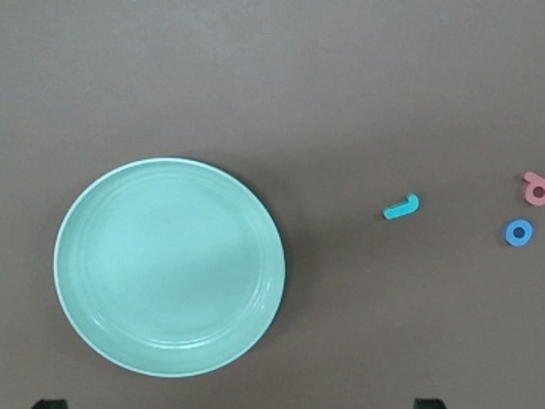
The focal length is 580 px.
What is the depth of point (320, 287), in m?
0.537
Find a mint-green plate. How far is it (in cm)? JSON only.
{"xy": [170, 253], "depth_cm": 51.9}
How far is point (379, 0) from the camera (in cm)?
48.8
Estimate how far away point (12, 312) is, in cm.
52.6
